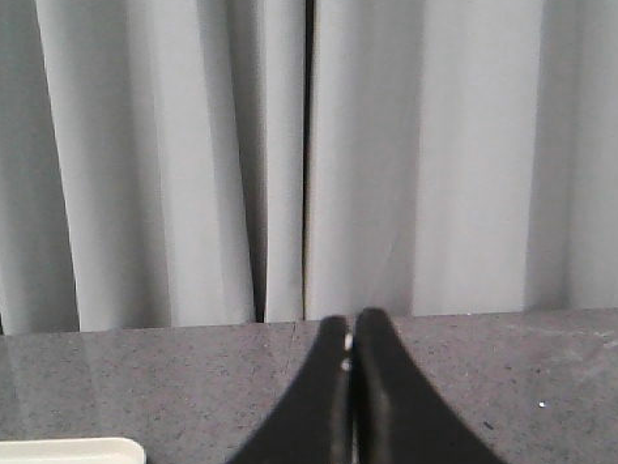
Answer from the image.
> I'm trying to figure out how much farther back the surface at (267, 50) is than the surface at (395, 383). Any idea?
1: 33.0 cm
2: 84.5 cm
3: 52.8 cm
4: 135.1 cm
3
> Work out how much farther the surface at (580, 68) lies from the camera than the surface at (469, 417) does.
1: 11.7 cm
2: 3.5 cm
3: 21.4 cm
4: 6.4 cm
1
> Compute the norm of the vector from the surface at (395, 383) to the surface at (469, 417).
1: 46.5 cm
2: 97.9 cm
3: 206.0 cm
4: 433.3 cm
1
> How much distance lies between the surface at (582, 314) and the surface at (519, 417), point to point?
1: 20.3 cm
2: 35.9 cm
1
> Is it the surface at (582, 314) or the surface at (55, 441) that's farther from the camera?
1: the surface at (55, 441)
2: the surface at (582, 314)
2
